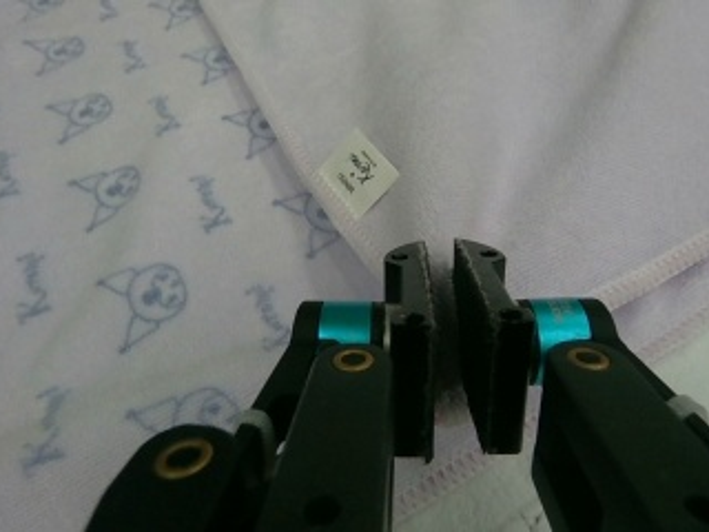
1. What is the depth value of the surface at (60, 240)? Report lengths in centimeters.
Around 16.8 centimeters.
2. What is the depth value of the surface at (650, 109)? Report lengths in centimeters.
Around 16.3 centimeters.
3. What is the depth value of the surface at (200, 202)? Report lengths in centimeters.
Around 16.9 centimeters.
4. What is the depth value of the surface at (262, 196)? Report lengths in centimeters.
Around 16.8 centimeters.
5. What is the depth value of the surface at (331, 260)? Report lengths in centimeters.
Around 14.7 centimeters.
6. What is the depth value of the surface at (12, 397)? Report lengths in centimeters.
Around 13.9 centimeters.
